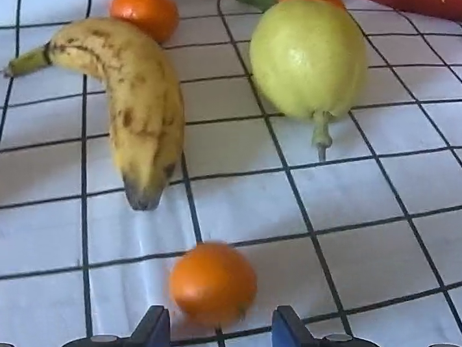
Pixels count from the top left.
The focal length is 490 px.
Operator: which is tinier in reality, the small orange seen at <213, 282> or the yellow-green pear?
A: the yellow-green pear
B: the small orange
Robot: B: the small orange
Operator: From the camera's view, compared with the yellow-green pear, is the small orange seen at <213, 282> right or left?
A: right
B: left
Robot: B: left
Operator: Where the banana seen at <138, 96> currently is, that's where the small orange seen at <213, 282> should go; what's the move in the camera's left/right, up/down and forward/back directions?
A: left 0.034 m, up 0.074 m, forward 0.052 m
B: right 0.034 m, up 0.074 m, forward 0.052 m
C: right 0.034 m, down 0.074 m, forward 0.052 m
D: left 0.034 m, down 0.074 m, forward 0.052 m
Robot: A: left 0.034 m, up 0.074 m, forward 0.052 m
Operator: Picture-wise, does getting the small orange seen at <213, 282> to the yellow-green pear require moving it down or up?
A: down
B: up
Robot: B: up
